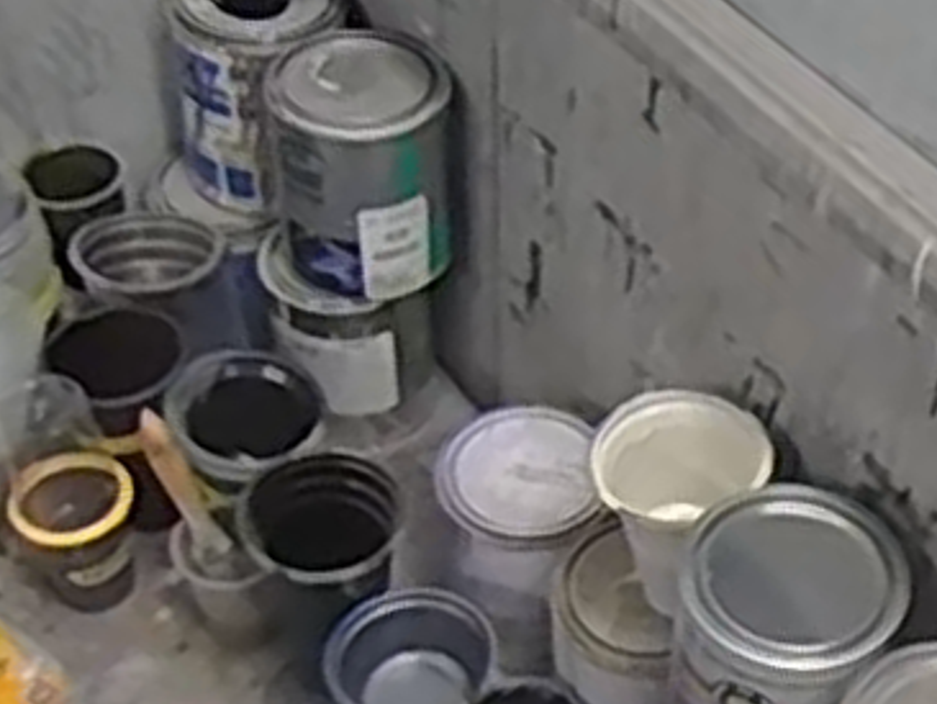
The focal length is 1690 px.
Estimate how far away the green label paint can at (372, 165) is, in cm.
105.9
